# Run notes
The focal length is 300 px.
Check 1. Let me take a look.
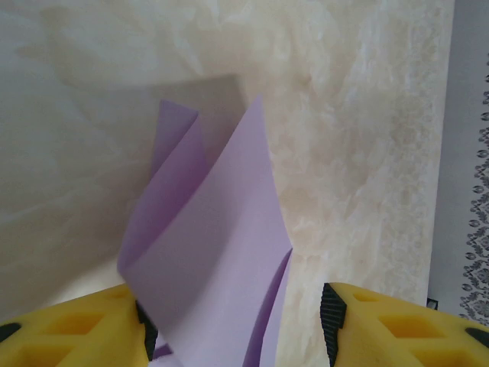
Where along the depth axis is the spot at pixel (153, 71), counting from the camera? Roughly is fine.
111 millimeters
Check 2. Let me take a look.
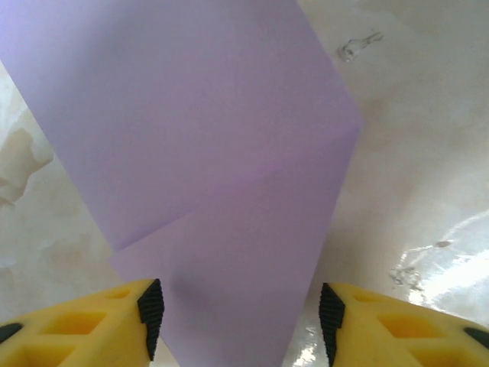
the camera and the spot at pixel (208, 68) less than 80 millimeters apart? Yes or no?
No
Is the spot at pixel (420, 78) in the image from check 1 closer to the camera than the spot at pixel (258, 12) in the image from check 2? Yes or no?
No
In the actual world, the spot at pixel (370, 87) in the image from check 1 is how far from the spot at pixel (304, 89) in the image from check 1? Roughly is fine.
100 millimeters
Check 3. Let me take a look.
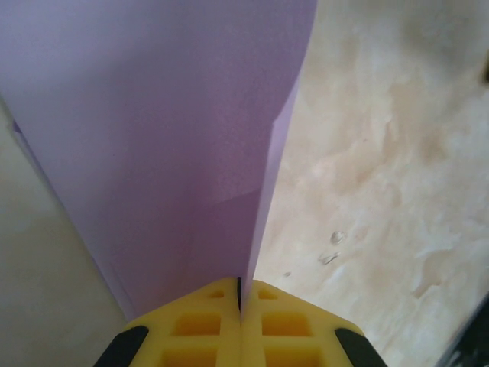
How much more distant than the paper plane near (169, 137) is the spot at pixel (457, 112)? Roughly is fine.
90 millimeters
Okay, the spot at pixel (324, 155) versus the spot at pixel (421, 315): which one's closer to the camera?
The spot at pixel (324, 155)
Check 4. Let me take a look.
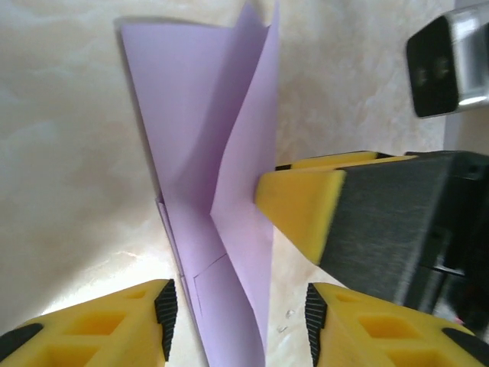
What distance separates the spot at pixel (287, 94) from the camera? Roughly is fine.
172 millimeters
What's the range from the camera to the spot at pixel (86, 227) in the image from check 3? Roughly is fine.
81 millimeters
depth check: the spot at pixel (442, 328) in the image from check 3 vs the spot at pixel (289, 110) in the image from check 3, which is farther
The spot at pixel (442, 328) in the image from check 3
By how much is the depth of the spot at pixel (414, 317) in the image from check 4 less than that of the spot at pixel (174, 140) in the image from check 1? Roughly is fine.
52 millimeters
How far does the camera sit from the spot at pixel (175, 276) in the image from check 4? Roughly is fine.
131 millimeters
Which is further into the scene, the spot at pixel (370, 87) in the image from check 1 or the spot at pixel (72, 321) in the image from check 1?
The spot at pixel (370, 87) in the image from check 1
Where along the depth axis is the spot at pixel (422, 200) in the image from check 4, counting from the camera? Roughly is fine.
99 millimeters
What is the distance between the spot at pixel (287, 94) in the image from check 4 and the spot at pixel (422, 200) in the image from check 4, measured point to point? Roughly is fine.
98 millimeters
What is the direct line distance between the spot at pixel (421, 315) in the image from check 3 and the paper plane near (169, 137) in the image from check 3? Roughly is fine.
196 millimeters
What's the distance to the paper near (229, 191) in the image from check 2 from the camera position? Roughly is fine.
112 millimeters
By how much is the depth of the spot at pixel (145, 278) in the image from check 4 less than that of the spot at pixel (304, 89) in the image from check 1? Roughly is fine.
61 millimeters
